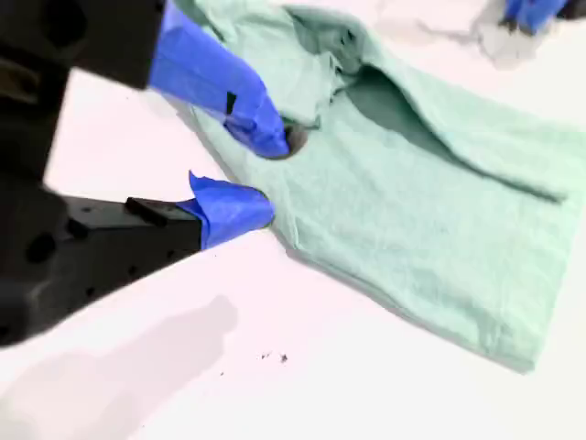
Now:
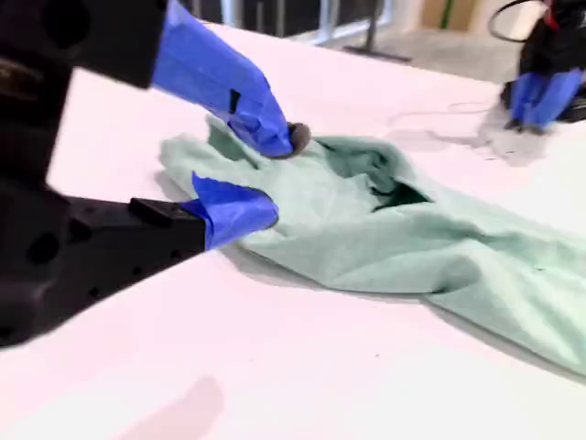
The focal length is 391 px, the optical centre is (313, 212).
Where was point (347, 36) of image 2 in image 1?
out of view
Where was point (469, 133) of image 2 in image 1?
[461, 28]
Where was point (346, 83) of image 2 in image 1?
out of view
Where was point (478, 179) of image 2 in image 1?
[458, 85]
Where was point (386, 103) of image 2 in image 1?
out of view
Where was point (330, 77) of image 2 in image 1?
out of view
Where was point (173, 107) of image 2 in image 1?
out of view
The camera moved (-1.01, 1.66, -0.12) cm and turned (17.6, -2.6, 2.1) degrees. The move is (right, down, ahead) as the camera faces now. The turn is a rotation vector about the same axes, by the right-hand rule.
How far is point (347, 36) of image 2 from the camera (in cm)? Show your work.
Match in image 1: out of view, so can't triangulate
Depth ≈ 266.4 cm
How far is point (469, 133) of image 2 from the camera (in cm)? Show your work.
Match in image 1: (461, 28)
Lens distortion: too large to triangulate
Depth ≈ 43.6 cm
